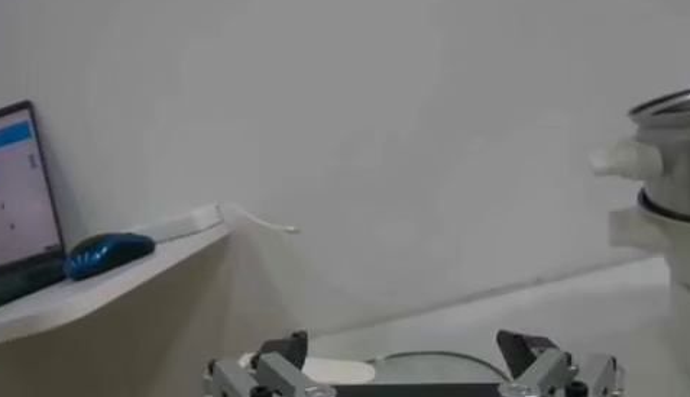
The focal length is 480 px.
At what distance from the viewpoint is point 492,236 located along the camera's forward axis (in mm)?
660

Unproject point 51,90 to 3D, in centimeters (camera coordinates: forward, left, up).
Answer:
(73.9, 43.1, 15.7)

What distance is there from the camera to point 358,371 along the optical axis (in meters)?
0.43

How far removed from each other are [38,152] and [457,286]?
25.70 inches

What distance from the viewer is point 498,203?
652 millimetres

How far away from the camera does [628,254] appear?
0.62 m

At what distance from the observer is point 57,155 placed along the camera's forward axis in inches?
29.59

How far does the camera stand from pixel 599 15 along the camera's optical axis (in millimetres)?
595

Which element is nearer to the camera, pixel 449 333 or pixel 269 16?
pixel 449 333

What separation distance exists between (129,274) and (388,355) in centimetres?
31.3

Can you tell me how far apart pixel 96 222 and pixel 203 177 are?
193 millimetres

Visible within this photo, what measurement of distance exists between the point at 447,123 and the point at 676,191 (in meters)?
0.37

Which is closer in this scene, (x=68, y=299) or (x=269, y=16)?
(x=68, y=299)

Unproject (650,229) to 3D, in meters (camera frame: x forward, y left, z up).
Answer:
(0.337, -0.228, -0.023)

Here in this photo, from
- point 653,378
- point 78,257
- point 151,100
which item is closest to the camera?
point 653,378

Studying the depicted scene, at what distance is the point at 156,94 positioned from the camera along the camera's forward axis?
2.336 feet

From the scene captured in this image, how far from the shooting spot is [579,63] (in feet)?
1.99

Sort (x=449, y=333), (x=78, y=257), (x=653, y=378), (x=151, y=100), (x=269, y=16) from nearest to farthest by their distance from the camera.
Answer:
(x=653, y=378) → (x=78, y=257) → (x=449, y=333) → (x=269, y=16) → (x=151, y=100)

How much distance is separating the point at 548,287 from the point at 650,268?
13.0 centimetres

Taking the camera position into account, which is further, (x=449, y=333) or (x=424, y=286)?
(x=424, y=286)

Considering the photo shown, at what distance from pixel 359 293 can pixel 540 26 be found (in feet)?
1.45

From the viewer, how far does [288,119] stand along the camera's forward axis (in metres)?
0.69

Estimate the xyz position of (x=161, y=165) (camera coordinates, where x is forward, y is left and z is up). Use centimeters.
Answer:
(72.8, 27.1, 4.7)
